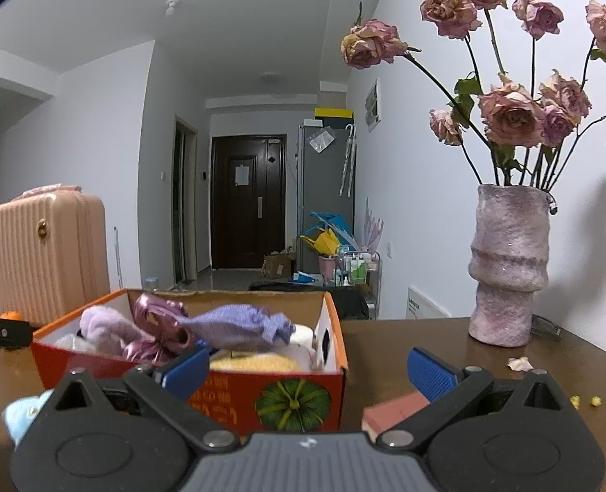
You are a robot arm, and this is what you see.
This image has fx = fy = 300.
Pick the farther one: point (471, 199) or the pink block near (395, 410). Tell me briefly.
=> point (471, 199)
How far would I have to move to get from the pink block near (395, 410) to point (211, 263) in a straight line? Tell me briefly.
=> Roughly 4774 millimetres.
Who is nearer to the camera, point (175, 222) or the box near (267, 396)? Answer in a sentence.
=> The nearer one is the box near (267, 396).
